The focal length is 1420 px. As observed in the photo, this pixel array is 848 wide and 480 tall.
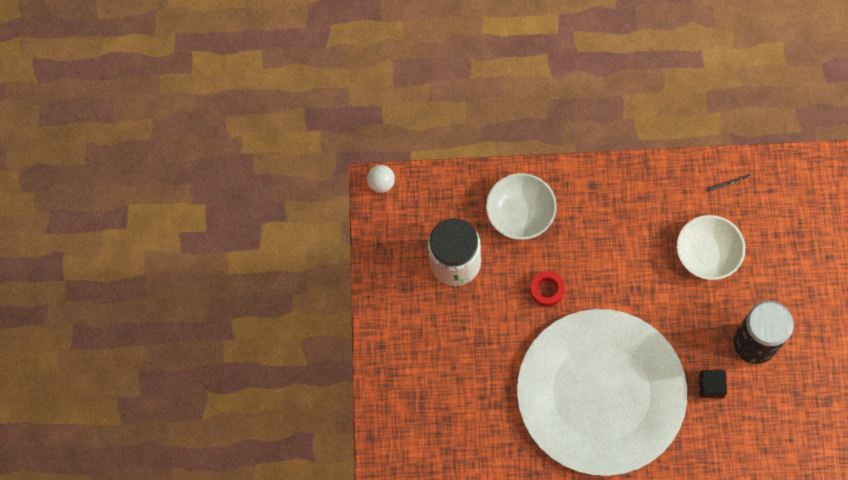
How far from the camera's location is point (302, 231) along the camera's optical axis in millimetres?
3136

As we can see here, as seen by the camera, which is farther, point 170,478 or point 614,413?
point 170,478

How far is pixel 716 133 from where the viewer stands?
10.378ft

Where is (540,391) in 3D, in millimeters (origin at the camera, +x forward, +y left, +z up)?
(2101, -173, -224)

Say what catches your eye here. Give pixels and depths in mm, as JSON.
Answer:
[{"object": "plate", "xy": [602, 392], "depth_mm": 2103}]

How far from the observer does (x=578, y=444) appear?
6.811ft

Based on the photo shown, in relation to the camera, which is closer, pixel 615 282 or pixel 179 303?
pixel 615 282

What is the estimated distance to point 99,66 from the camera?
3.282 meters

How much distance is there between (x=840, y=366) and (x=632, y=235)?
363mm

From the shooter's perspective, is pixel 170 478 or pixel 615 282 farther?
pixel 170 478

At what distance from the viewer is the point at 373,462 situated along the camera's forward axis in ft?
6.857

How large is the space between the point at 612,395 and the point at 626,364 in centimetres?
5.2

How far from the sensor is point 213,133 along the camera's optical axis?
10.556 feet

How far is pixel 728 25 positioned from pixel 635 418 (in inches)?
56.34

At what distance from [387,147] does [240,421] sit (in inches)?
27.21

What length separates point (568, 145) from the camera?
3.170 metres

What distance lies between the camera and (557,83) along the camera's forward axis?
3218 millimetres

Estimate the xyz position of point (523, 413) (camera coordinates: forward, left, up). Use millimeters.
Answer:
(2088, -146, -255)
